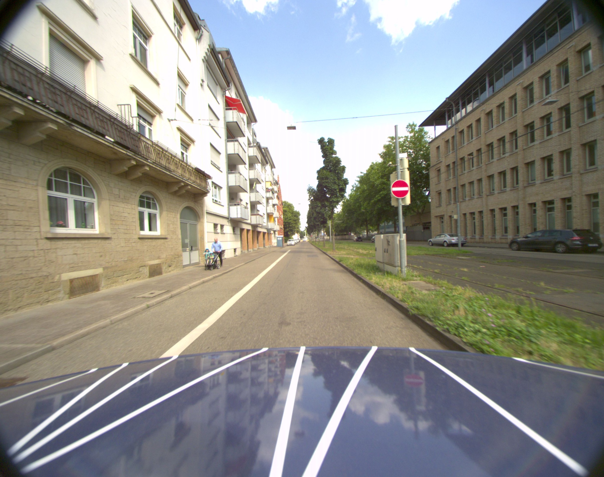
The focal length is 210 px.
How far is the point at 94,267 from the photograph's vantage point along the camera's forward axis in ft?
21.8

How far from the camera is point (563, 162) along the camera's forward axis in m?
16.1

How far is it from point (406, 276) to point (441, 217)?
28.2m

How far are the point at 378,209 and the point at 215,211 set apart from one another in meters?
28.9

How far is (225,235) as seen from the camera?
17.7 meters

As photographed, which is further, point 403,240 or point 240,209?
point 403,240

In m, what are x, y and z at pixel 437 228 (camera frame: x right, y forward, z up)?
(19.76, 31.11, 1.83)

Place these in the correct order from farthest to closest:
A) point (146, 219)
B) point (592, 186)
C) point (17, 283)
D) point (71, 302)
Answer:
point (592, 186) → point (146, 219) → point (71, 302) → point (17, 283)

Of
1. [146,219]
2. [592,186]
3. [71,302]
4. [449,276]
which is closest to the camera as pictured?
[71,302]

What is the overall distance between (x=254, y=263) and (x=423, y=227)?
108 feet

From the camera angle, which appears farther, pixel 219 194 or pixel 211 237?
pixel 219 194

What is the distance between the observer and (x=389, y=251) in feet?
24.6

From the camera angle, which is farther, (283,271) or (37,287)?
(283,271)

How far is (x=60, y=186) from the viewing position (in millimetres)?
6072

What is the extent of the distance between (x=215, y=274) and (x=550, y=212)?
27.9 metres

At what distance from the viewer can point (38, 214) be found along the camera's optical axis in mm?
5309

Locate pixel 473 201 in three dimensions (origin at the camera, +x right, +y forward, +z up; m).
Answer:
(19.49, 24.24, 4.52)

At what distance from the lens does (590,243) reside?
11610 millimetres

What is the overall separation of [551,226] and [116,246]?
28430 mm

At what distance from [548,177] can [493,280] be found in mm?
18445

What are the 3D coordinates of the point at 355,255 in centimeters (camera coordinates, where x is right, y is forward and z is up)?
(420, 1704, -114)

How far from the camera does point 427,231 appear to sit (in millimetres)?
38520

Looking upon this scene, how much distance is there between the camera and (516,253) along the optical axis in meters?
14.3
